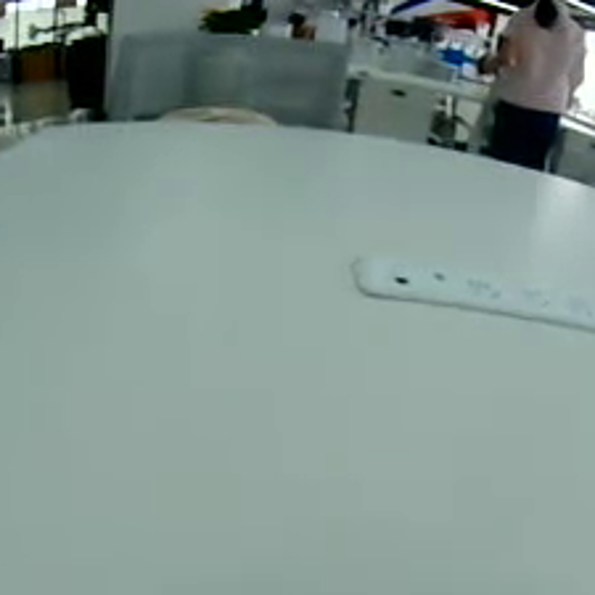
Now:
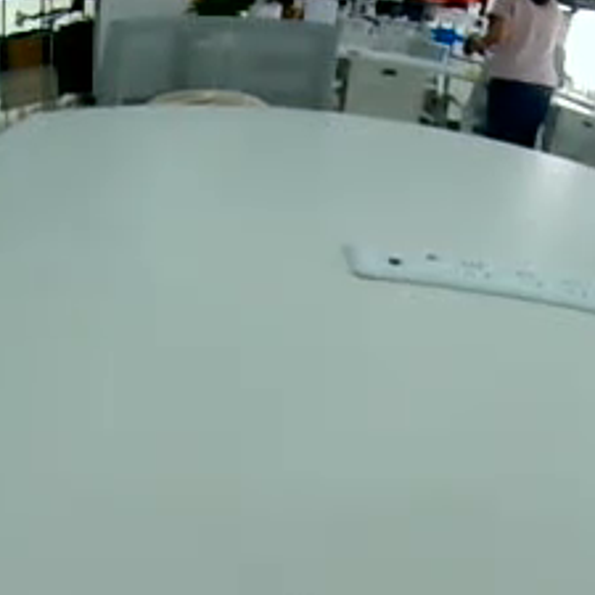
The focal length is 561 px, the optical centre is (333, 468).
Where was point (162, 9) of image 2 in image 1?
[174, 25]
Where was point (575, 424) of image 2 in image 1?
[578, 442]
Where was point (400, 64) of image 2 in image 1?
[409, 85]
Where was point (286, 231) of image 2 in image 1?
[295, 248]
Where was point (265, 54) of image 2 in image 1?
[276, 72]
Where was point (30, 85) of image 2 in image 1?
[42, 99]
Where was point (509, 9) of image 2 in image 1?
[518, 31]
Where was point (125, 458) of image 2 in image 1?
[132, 467]
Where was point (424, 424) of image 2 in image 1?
[429, 440]
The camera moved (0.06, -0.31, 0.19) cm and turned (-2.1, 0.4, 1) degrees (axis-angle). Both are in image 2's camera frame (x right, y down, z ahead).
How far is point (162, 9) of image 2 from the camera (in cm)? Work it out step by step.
Match in image 1: (174, 25)
Lens distortion: too large to triangulate
Depth ≈ 335.9 cm
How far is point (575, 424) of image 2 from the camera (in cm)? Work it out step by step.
Match in image 1: (578, 442)
Lens distortion: too large to triangulate
Depth ≈ 27.1 cm
